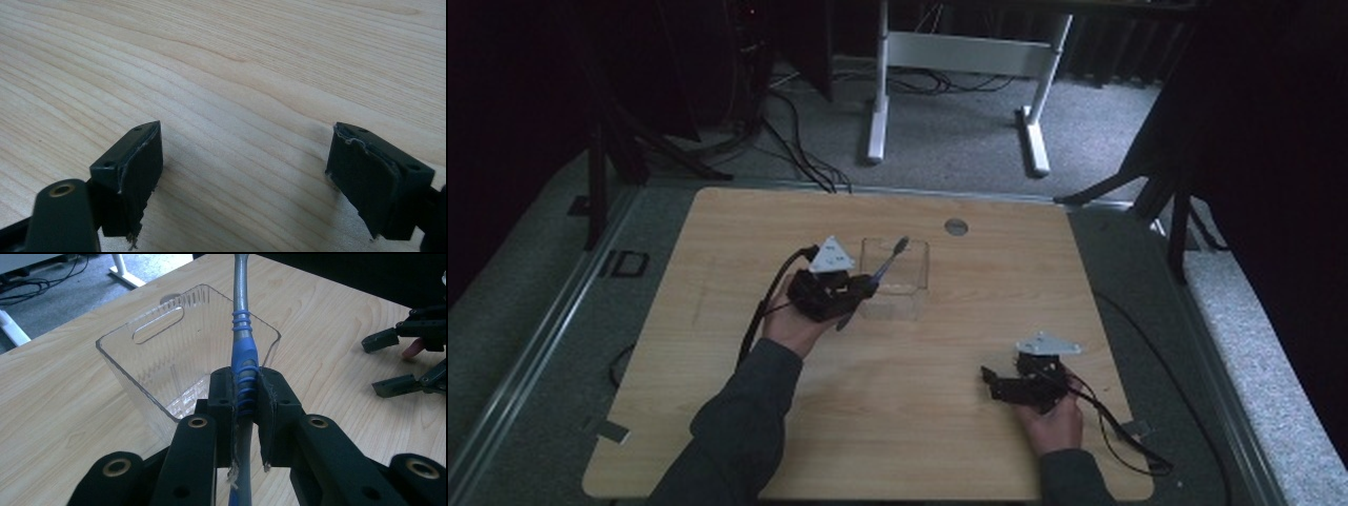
Looking at this photo, what's the depth of the point at (335, 265)? -> 106.2 cm
Looking at this photo, what's the depth of the point at (13, 438)? -> 23.4 cm
Looking at this photo, what's the depth of the point at (23, 302)? -> 141.6 cm
Looking at this photo, what's the depth of the point at (273, 392)? -> 8.6 cm
Looking at this photo, what's the depth of the point at (391, 407)? -> 26.6 cm
Looking at this photo, what's the depth of the point at (348, 275)? -> 104.8 cm
Looking at this photo, what's the depth of the point at (439, 367)? -> 23.3 cm
